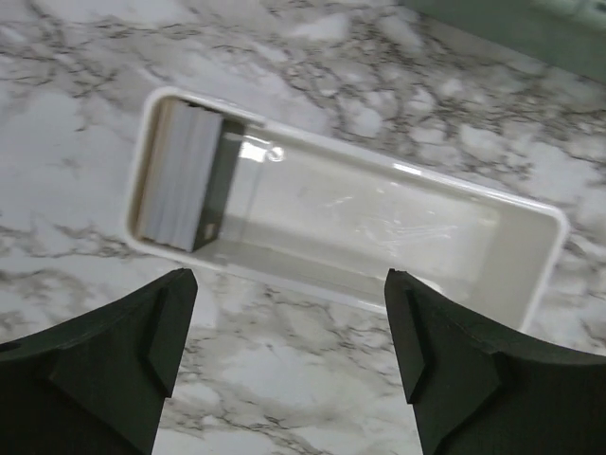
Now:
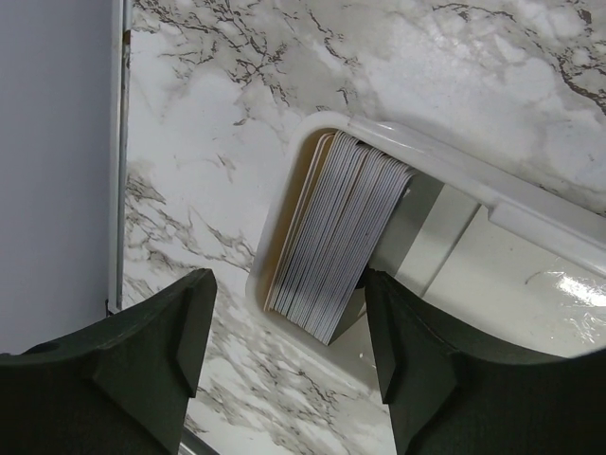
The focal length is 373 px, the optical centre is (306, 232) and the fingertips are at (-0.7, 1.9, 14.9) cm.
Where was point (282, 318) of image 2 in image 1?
[152, 241]
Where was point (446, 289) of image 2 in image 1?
[260, 210]
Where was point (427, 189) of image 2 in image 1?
[234, 135]
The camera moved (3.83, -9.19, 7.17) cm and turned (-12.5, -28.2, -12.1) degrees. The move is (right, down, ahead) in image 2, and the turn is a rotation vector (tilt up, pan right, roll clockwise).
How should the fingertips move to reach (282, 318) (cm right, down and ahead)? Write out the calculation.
Match in image 1: (152, 241)
Lens distortion: small
With the camera's turn undone = (152, 241) rotated by (12.5, 28.2, 12.1) degrees = (352, 148)
Disparity in y = 148 - 318 = -170 px
Pixels from centre = 148 - 232 = -84 px
Depth = (focal length * move down - pixels from centre * move ahead) / disparity = (373 * (-9.19) - (-84) * 7.17) / (-170) = (-3427.87 - (-602.28)) / (-170) = -2825.59 / (-170) = 16.6 cm
Right of the camera = (x - centre x) * depth / focal length = (282 - 306) * 16.6 / 373 = -1.1 cm
Down from the camera = (y - centre y) * depth / focal length = (318 - 232) * 16.6 / 373 = 3.8 cm
Offset = (right, down, depth) - fingertips = (-1.1, 3.8, 16.6) - (-0.7, 1.9, 14.9) = (-0.4, 1.9, 1.7) cm
Between the fingers? no
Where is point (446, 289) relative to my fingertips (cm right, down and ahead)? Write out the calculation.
Match in image 1: (260, 210)
Lens distortion: small
With the camera's turn undone = (260, 210) rotated by (12.5, 28.2, 12.1) degrees = (468, 131)
Disparity in y = 131 - 289 = -158 px
Pixels from centre = 131 - 232 = -101 px
Depth = (focal length * move down - pixels from centre * move ahead) / disparity = (373 * (-9.19) - (-101) * 7.17) / (-158) = (-3427.87 - (-724.17)) / (-158) = -2703.7 / (-158) = 17.1 cm
Right of the camera = (x - centre x) * depth / focal length = (446 - 306) * 17.1 / 373 = 6.4 cm
Down from the camera = (y - centre y) * depth / focal length = (289 - 232) * 17.1 / 373 = 2.6 cm
Offset = (right, down, depth) - fingertips = (6.4, 2.6, 17.1) - (-0.7, 1.9, 14.9) = (7.1, 0.7, 2.2) cm
Between the fingers? no
